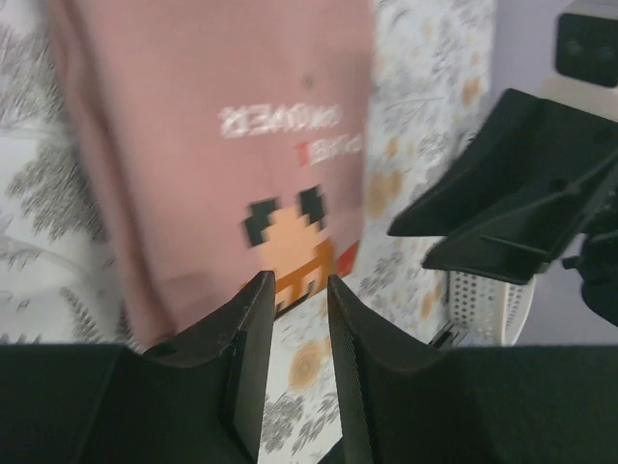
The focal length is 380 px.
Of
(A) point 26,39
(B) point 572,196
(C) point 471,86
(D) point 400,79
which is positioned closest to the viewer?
(A) point 26,39

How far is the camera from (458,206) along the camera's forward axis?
23.5 cm

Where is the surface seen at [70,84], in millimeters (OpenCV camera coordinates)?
(-92, -60, 150)

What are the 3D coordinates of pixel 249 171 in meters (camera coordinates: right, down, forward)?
(-0.026, -0.033, 0.194)

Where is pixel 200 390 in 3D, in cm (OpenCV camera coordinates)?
(-1.3, 2.0, 4.8)

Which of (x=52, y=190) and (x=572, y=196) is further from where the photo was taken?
(x=572, y=196)

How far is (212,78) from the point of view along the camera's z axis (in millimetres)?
176

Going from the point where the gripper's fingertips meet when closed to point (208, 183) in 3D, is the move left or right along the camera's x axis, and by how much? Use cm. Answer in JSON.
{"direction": "left", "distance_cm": 4.2}

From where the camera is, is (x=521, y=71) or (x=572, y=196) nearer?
(x=572, y=196)

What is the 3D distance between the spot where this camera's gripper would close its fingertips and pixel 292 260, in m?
0.074

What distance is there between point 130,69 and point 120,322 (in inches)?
4.65

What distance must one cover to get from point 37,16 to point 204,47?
64 mm

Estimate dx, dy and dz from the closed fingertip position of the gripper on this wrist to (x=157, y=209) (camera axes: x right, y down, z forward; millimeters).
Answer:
(-59, -29, 10)

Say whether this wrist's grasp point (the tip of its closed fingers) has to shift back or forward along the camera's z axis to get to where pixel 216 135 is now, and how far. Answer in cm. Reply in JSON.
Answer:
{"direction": "forward", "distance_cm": 3.0}

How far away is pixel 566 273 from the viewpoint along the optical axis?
2.112ft

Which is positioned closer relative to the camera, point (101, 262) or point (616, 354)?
point (616, 354)

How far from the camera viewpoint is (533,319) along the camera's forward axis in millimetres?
695

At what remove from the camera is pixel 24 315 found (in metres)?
0.156

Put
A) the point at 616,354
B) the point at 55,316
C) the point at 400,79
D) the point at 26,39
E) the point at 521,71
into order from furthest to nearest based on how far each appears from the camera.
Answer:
the point at 521,71
the point at 400,79
the point at 55,316
the point at 26,39
the point at 616,354

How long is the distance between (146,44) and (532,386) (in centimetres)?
17.1

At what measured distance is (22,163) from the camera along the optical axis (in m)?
0.149

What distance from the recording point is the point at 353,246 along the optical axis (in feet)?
0.998

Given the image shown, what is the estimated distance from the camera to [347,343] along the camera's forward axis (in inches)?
3.14

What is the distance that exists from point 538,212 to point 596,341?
60.0cm

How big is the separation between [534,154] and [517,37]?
505 millimetres

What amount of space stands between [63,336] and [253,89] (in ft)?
0.484

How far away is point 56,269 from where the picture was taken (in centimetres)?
16.3
